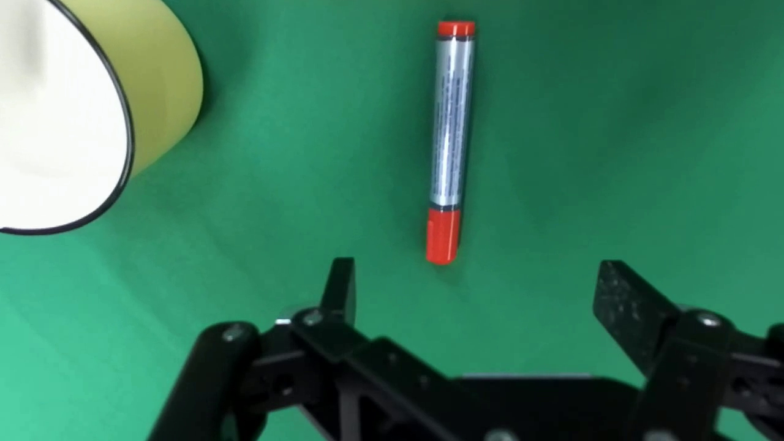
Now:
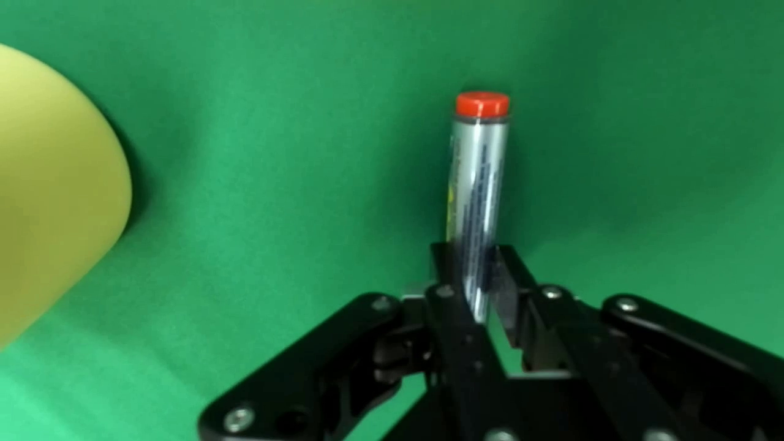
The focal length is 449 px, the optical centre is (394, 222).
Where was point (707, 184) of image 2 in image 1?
[625, 108]
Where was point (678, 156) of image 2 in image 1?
[603, 85]
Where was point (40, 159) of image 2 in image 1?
[159, 51]
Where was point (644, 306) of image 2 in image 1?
on the gripper
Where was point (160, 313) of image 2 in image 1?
[212, 196]
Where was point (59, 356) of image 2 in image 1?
[131, 230]
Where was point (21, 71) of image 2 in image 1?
out of view
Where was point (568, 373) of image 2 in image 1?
on the gripper
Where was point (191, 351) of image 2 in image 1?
[233, 230]
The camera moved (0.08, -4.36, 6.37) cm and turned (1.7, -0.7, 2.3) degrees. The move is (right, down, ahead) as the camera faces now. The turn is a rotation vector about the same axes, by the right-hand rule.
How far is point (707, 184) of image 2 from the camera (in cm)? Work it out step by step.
Same point in image 1: (625, 108)
Lens distortion: small
With the camera's turn undone = (625, 108) rotated by (-1.7, 0.7, -2.3) degrees = (626, 112)
Disparity in x = 626 - 707 = -81 px
Pixels from centre = 626 - 394 = 232 px
Depth = (focal length * move right - pixels from centre * move ahead) / disparity = (449 * 0.08 - 232 * 6.37) / (-81) = (35.92 - 1477.84) / (-81) = -1441.92 / (-81) = 17.8 cm
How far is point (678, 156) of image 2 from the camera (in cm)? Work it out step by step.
Same point in image 1: (603, 85)
Lens distortion: small
With the camera's turn undone = (603, 85) rotated by (-1.7, 0.7, -2.3) degrees = (602, 90)
Disparity in x = 602 - 678 = -76 px
Pixels from centre = 602 - 394 = 208 px
Depth = (focal length * move right - pixels from centre * move ahead) / disparity = (449 * 0.08 - 208 * 6.37) / (-76) = (35.92 - 1324.96) / (-76) = -1289.04 / (-76) = 17.0 cm
